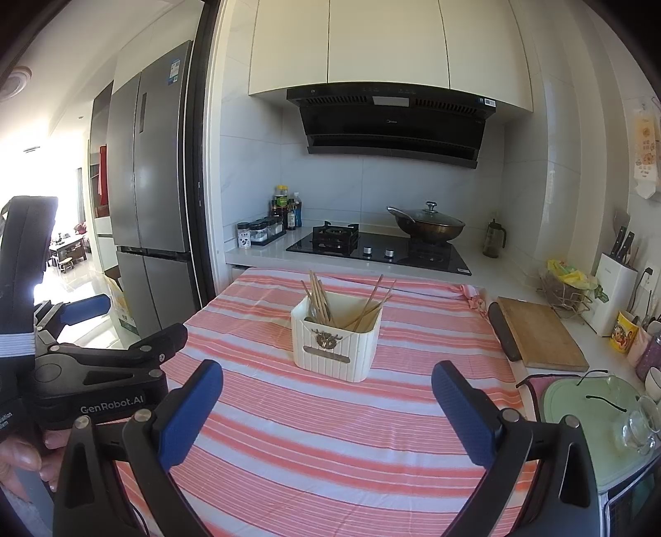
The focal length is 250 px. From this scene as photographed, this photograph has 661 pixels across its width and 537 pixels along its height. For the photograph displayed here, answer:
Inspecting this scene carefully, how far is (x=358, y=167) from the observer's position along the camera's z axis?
1.276 metres

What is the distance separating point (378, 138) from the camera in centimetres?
107.7

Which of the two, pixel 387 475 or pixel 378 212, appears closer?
pixel 387 475

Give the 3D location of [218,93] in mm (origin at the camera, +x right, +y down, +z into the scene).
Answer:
(-422, -758, 718)

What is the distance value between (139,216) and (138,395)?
55.01 inches

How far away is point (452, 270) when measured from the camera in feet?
2.929

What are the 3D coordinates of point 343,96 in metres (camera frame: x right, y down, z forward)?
(0.075, -0.793, 0.844)

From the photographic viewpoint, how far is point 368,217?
137.6 cm

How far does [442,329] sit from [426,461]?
1.304 feet

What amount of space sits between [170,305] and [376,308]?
3.936 feet

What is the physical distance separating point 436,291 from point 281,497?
74.1cm

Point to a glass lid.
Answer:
(640, 422)

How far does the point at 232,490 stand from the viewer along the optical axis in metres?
0.259

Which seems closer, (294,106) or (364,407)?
(364,407)

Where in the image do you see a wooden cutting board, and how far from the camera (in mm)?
[541, 335], 464 mm

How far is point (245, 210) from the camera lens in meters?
1.116

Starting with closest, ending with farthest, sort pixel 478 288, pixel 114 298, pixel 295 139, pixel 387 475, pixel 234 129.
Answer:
pixel 387 475
pixel 478 288
pixel 234 129
pixel 295 139
pixel 114 298

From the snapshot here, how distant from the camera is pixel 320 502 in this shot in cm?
25.6

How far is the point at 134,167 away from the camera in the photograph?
94.5 centimetres
